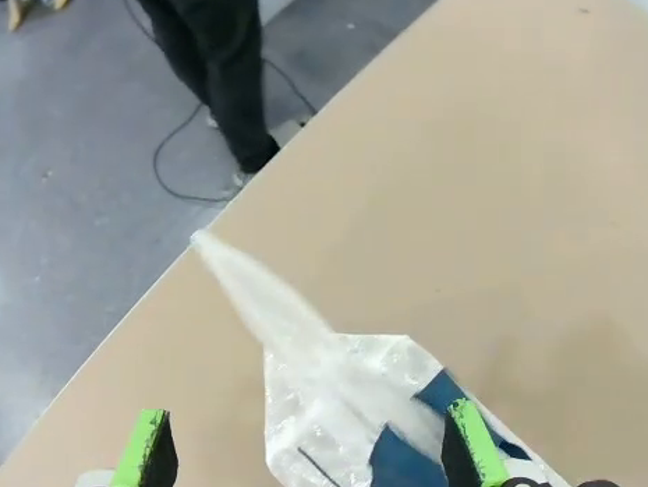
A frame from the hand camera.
1. What is the true 3D distance from the point at column 538, row 49 to the point at column 618, row 243? (Unit: millimeters) Roughly is fine. Reply in plain English.
Roughly 229 mm.
2. How far from the camera would you say the point at column 612, row 470 is? (Unit: millimeters) Roughly is fine. Reply in plain English.
Depth: 369 mm.
3. The point at column 597, row 215 is how far from the camera? (Unit: millimeters) Roughly is fine. Reply in plain English.
It's roughly 436 mm from the lens.
4. What's the depth to the point at column 618, row 243? (Unit: millimeters) Roughly is fine. Reply in plain English.
The camera is 426 mm from the point at column 618, row 243.
5. Tell me the distance from the viewpoint to the point at column 592, row 239. (Unit: millimeters) Roughly is fine. Reply in plain English.
Looks like 430 mm.
6. Tell me the distance between the point at column 592, row 239 and the point at column 144, row 194. (Unit: millimeters) Roughly is fine. Reply in plain English.
I get 1314 mm.
